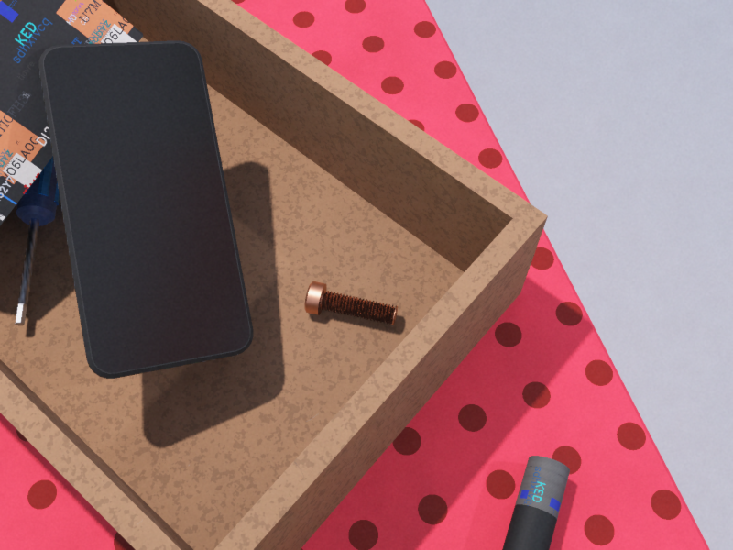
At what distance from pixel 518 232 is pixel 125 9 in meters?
0.274

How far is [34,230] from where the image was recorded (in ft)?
1.339

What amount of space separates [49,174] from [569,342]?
0.894 ft

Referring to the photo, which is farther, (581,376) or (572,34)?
(572,34)

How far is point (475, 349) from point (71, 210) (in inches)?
7.57

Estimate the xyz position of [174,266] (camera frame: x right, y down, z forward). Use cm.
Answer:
(-8.1, -0.4, 34.7)

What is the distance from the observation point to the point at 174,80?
1.188ft

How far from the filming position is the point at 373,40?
0.478 meters

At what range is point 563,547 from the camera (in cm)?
35.1

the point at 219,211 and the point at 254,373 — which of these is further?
the point at 254,373

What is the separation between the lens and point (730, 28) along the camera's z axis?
1398mm

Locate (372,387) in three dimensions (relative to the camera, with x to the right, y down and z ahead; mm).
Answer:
(2, 42, 306)

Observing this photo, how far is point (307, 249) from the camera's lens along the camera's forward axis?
414mm

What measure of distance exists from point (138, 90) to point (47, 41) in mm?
43

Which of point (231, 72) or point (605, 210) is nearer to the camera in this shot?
point (231, 72)

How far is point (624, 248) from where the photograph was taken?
3.982ft

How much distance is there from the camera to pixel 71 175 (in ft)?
1.112
